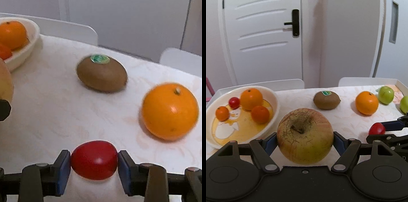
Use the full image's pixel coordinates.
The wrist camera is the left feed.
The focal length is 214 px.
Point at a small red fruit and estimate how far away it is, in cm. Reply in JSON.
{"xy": [94, 160], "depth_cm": 13.1}
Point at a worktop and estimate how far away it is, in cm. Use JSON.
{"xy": [47, 106], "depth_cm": 24.9}
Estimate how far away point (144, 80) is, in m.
0.283
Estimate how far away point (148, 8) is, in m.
1.082
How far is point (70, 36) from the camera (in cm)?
35.1
